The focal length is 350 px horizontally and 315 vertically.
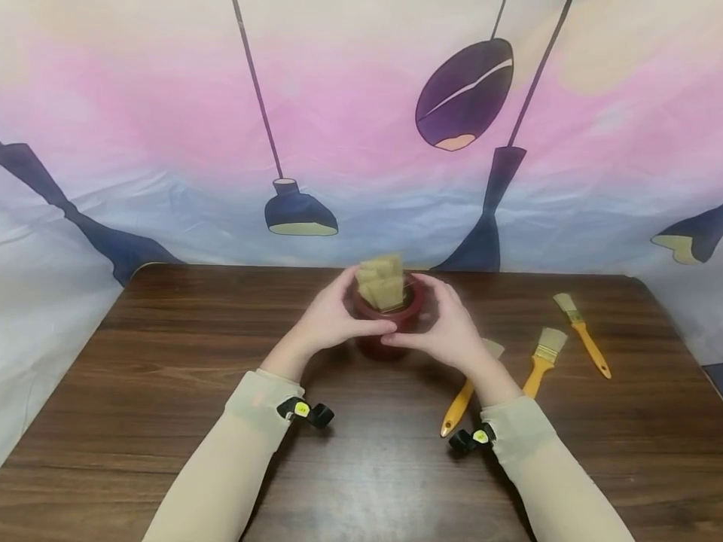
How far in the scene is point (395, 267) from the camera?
48.2 cm

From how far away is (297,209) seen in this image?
0.55 m

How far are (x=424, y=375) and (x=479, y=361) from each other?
0.466 ft

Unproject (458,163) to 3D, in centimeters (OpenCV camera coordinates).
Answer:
(12.7, -15.5, 45.6)

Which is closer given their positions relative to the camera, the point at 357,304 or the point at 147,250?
the point at 357,304

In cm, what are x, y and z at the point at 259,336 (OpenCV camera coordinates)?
(-17.7, 12.6, 62.3)

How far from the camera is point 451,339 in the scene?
17.81 inches

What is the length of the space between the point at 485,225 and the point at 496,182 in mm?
89

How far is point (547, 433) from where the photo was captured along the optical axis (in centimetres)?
38.9

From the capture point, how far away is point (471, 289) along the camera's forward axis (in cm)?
66.2

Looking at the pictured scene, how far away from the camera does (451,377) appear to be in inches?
21.81

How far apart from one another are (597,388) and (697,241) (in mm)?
290

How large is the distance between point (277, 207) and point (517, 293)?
1.502 feet

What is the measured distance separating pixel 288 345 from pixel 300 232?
223 mm

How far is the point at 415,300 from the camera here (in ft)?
1.60

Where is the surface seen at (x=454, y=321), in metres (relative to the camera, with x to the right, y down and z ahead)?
(0.123, 0.074, 0.462)

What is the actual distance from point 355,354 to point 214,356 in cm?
22.9

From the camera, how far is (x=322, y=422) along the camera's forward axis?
0.45 meters

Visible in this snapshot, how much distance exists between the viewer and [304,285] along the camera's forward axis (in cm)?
71.5

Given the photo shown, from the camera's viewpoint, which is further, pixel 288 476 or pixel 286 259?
pixel 286 259

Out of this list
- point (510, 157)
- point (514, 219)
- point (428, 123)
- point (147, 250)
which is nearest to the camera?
point (428, 123)

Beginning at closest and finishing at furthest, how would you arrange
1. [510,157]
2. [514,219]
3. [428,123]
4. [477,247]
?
[428,123], [510,157], [514,219], [477,247]

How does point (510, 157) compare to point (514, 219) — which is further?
point (514, 219)
